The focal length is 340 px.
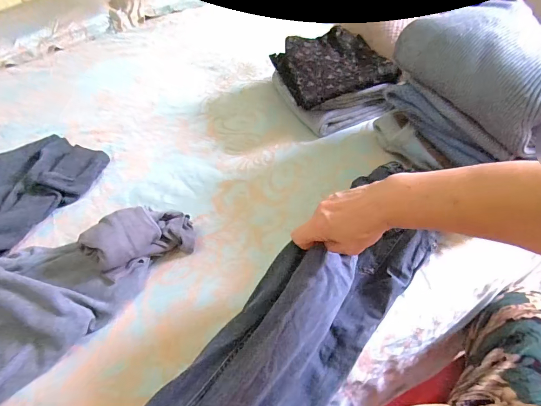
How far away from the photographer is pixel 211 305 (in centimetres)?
60.8

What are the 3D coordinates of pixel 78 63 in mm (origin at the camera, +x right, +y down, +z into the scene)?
(-728, -536, 1398)

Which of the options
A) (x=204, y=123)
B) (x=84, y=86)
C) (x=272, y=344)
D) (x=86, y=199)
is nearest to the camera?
(x=272, y=344)

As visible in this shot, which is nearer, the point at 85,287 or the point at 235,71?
the point at 85,287

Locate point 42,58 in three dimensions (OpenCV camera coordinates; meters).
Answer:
(-0.921, -0.586, 1.498)

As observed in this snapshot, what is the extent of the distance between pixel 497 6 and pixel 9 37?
179.5cm

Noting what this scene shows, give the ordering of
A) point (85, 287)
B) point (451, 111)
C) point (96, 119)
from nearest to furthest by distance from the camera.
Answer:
1. point (451, 111)
2. point (85, 287)
3. point (96, 119)

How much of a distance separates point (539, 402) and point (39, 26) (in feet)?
6.568

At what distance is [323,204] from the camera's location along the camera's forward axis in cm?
43.2

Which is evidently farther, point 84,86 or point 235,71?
point 84,86

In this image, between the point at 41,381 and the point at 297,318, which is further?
the point at 41,381

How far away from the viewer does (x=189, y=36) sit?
1.319 meters

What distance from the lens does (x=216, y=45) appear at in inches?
48.31

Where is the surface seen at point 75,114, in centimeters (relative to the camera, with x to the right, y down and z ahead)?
(-59.1, -27.1, 111.8)

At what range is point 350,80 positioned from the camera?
0.764 m

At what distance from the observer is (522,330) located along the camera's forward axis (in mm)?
529

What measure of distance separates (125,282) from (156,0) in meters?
1.400

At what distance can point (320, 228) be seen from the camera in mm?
420

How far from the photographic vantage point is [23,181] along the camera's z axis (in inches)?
34.86

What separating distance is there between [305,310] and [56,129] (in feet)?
3.262

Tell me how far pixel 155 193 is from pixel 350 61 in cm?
56.3

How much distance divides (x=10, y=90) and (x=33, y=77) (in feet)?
0.324

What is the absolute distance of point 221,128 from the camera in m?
0.921
